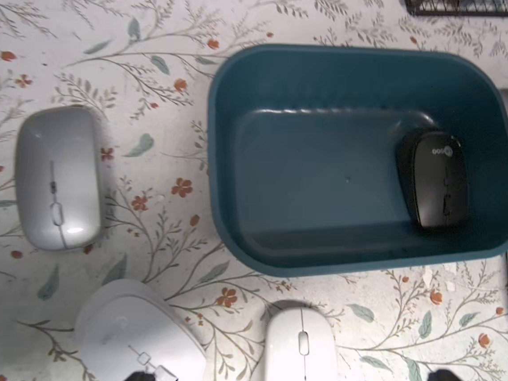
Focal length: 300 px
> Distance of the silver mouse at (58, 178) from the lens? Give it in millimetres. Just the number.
220
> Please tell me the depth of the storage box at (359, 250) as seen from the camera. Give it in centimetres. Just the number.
26.7
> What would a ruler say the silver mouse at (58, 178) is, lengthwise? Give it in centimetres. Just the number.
10.6
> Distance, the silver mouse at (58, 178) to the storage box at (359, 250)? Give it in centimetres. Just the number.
24.3
